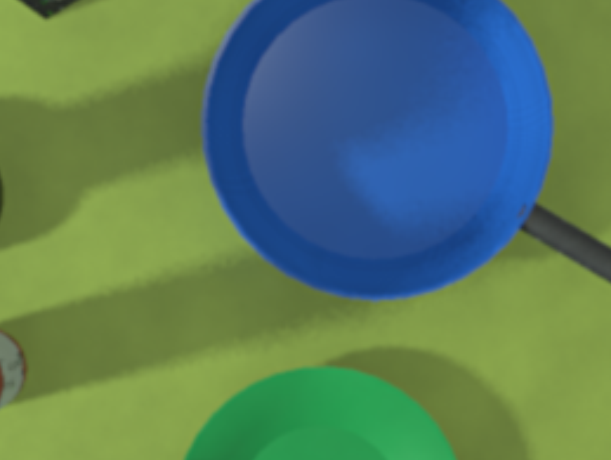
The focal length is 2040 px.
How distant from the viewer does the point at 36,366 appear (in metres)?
1.433

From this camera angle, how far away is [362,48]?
1.426 m

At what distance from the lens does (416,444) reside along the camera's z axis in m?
1.419

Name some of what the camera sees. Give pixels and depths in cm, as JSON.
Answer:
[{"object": "pan", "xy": [397, 135], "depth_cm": 142.7}]

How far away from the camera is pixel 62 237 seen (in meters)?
1.432

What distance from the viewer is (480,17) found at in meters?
1.407

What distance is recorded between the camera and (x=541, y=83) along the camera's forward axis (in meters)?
1.388

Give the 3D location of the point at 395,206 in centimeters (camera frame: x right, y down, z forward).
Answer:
(6.3, -1.7, 142.8)

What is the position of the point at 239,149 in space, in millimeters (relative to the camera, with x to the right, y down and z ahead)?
(-46, -56, 1420)

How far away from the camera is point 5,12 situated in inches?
56.28

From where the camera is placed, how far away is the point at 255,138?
1427 mm
